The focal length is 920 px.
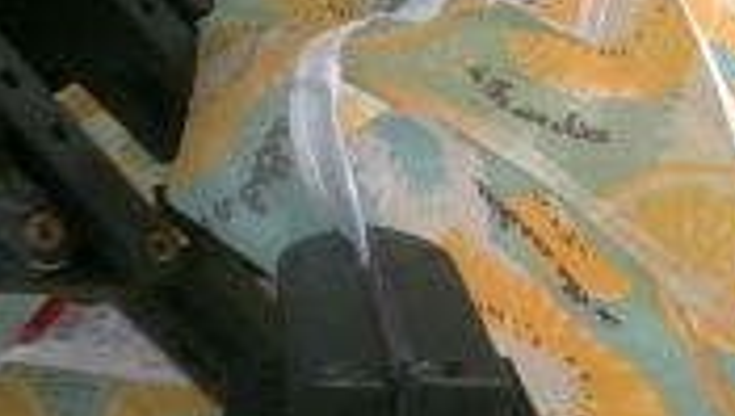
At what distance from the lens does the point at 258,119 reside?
15.6 centimetres

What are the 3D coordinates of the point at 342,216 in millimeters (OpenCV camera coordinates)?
(-4, 1, 134)

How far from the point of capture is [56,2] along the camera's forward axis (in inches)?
6.13

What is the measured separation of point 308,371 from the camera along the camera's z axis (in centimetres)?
8.1

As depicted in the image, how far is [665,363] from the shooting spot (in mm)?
221

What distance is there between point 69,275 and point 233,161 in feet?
0.12

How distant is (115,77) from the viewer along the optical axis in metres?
0.17

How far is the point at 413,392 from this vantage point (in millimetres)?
81

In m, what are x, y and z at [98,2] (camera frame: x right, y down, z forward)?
(-0.047, -0.036, 0.156)

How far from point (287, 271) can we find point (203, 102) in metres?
0.06

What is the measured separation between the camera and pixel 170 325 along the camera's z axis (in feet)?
0.46

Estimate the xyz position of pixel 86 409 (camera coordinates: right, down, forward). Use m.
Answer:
(-0.071, 0.051, 0.223)

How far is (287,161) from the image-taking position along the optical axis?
0.484 feet

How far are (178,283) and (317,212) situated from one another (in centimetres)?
2.4

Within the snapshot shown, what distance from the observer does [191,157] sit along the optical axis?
0.16 m
